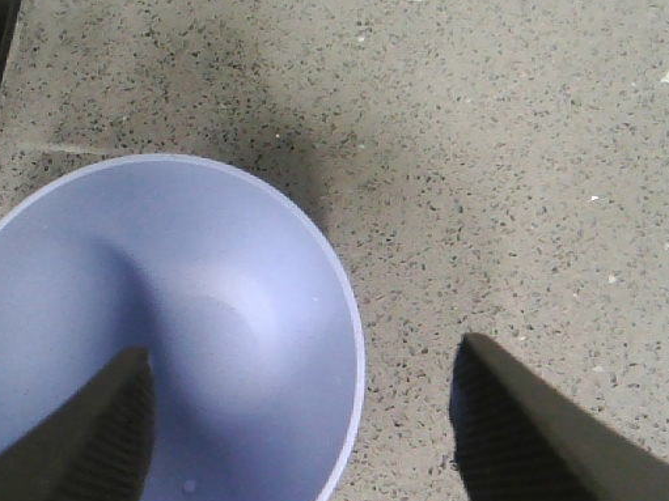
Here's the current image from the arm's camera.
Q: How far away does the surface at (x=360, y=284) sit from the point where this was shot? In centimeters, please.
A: 29.2 centimetres.
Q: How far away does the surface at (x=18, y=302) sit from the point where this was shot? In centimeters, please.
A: 24.6 centimetres.
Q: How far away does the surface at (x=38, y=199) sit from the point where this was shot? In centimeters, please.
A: 22.7 centimetres.
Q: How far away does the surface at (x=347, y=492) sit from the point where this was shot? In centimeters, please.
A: 27.5 centimetres.
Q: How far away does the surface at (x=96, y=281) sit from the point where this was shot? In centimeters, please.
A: 26.1 centimetres.
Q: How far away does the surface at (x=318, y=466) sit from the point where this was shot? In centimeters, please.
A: 22.1 centimetres.
